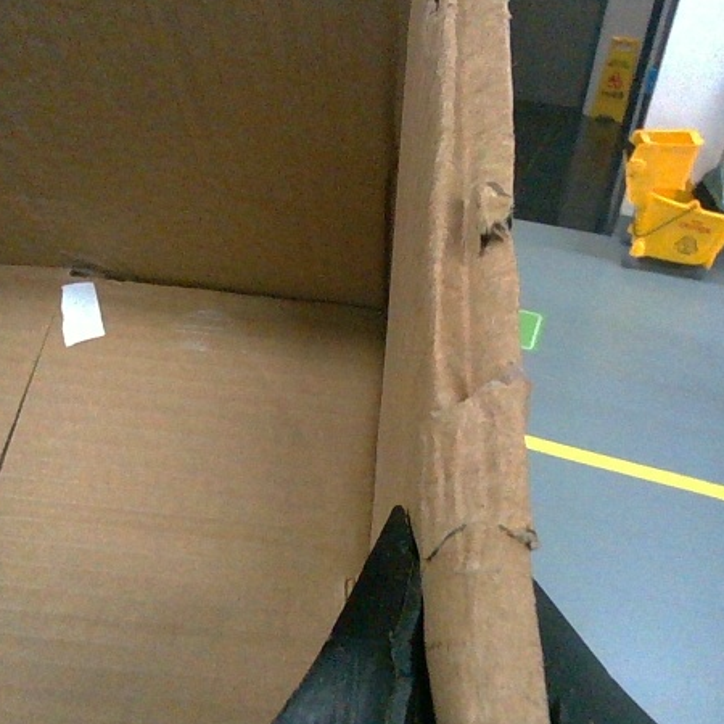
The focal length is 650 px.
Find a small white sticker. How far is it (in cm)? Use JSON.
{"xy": [81, 312], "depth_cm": 28.7}
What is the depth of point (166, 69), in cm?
18.4
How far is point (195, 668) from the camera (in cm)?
22.2
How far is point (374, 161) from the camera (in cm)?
20.9
